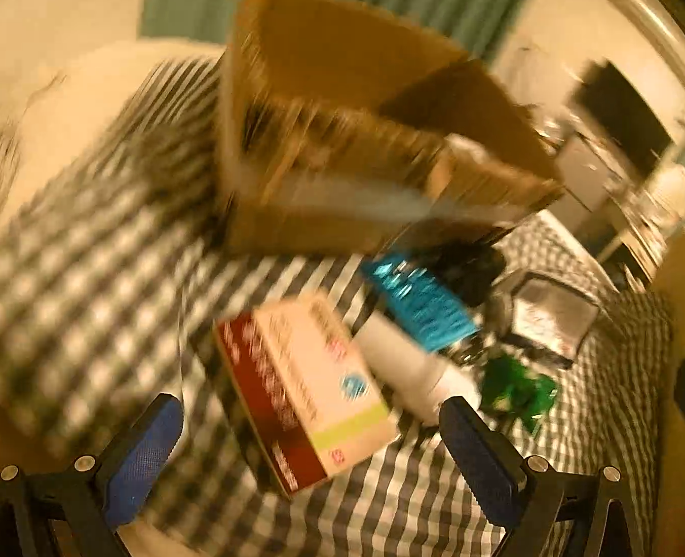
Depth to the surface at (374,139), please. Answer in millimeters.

Approximately 112 millimeters

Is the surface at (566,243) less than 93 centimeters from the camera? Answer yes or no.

Yes

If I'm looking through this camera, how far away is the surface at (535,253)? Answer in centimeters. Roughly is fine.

Approximately 36 centimeters

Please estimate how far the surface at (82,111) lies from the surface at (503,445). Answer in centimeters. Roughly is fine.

Approximately 53 centimeters

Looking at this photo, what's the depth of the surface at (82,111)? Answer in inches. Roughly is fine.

Approximately 11 inches

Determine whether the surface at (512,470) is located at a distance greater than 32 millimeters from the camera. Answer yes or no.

Yes

